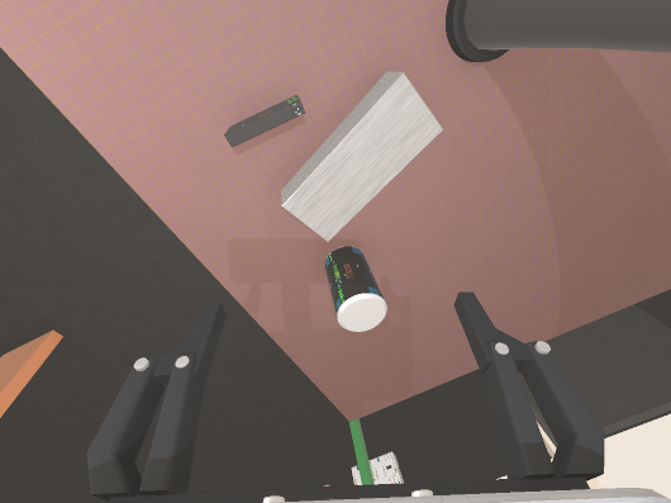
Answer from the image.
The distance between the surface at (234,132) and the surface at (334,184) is 11.8cm.
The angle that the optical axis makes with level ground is 57 degrees.
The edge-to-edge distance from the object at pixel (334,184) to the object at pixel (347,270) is 4.6cm.
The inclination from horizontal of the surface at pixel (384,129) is 0 degrees.
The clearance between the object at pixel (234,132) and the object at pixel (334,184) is 4.6cm.
